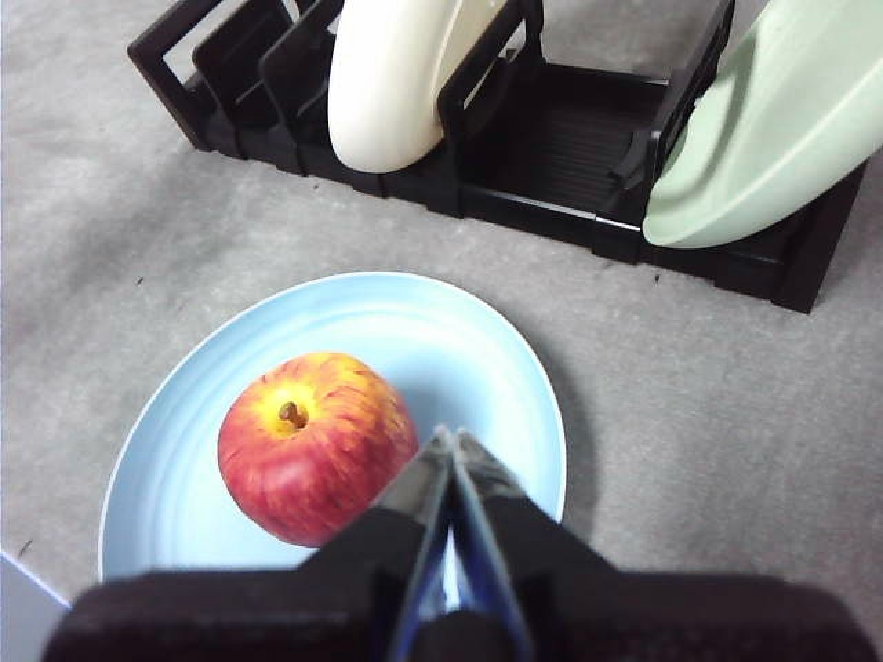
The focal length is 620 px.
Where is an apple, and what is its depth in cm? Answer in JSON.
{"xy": [318, 435], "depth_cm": 21.8}
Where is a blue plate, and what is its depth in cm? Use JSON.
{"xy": [464, 371], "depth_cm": 29.1}
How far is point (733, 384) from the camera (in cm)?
26.4
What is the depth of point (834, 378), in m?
0.256
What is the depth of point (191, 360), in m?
0.303
